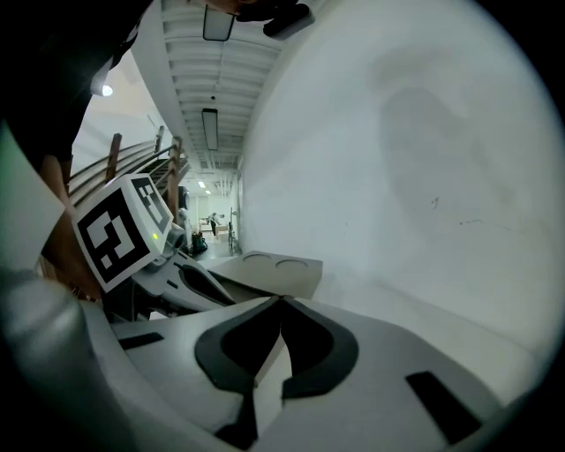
Question: Let me know the depth of the spot at pixel [188, 251]. Report lengths in inches. Return JSON.
Answer: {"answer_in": 100.2}

Question: Distance from camera to the spot at pixel [381, 126]: does it exceed 25 inches? Return JSON.
Answer: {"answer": false}

Question: what is distance of the spot at pixel [403, 170] to the camera
Report lengths in inches. Return JSON.
Answer: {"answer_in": 9.3}

Question: what is distance between the spot at pixel [381, 126] and the spot at pixel [218, 292]
Report lengths in inches. Return JSON.
Answer: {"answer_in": 20.1}

Question: Say whether the spot at pixel [233, 146] sits closer to the lens than the spot at pixel [177, 180] does. Return JSON.
Answer: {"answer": false}

